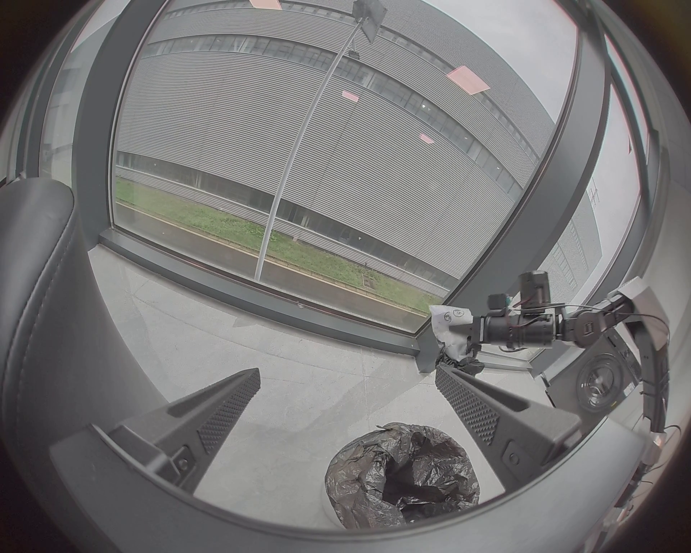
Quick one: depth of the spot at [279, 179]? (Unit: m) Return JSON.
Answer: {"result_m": 0.448}
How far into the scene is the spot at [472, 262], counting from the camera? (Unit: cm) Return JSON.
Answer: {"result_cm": 60.7}
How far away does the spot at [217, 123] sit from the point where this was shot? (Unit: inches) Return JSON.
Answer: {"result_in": 13.5}
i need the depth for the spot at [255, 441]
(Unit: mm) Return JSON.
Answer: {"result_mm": 300}
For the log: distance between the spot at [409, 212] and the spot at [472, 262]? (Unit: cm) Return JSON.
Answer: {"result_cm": 32.3}
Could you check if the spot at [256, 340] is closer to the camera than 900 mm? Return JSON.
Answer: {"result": true}
